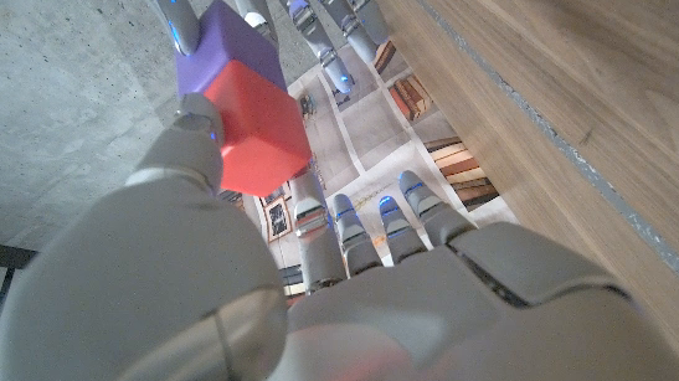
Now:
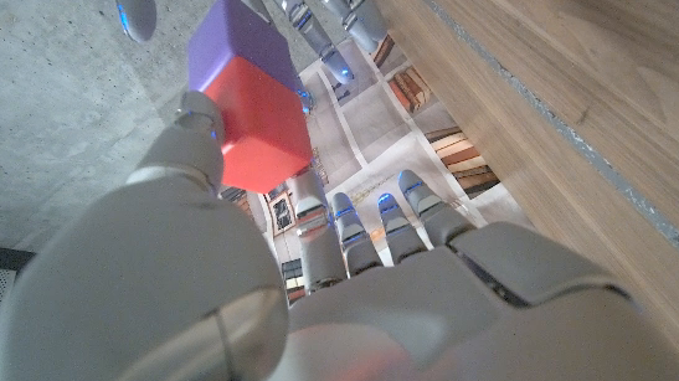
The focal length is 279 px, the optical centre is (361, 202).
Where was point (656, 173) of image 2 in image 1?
[662, 201]
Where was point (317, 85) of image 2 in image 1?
[317, 89]
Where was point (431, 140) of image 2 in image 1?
[430, 150]
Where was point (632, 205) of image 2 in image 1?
[636, 231]
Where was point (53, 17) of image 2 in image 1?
[51, 14]
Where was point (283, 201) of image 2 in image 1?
[279, 206]
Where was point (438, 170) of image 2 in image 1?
[437, 180]
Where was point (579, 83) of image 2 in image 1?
[582, 103]
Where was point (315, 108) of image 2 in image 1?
[315, 113]
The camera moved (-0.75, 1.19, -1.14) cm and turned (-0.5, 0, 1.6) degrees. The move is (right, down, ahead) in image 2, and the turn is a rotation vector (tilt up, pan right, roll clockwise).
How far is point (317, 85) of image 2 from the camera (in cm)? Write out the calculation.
Match in image 1: (317, 89)
Lens distortion: small, but non-square pixels can throw off triangulation
Depth ≈ 91.5 cm
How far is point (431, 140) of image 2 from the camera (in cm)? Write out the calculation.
Match in image 1: (430, 150)
Lens distortion: small
With the camera's turn undone = (430, 150) rotated by (0.5, 0, -1.6) degrees = (429, 146)
Parallax in y = 146 - 140 = 6 px, too small to triangulate
Depth ≈ 63.6 cm
